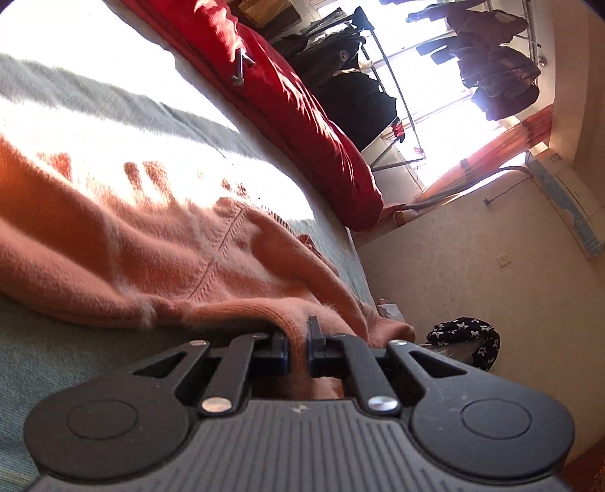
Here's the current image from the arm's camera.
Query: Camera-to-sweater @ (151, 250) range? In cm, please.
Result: 17
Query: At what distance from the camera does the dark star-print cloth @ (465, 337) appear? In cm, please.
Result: 109
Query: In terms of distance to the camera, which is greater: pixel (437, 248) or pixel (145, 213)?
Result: pixel (437, 248)
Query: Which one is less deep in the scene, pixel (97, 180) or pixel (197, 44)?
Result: pixel (97, 180)
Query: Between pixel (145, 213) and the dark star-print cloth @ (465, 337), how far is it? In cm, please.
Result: 133
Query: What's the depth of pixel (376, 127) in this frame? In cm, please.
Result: 171
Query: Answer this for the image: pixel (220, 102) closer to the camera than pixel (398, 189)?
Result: Yes
